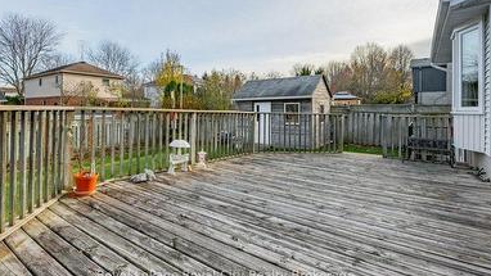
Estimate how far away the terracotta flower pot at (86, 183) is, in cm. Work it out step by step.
Edge pixels: (85, 171), (85, 195)
Actual size ~ 26.7 cm
Size in pixels = 195 - 171 = 24 px
Focal length ~ 290 px
Distance = focal length * actual size / size in pixels = 290 * 26.7 / 24 = 322.6 cm
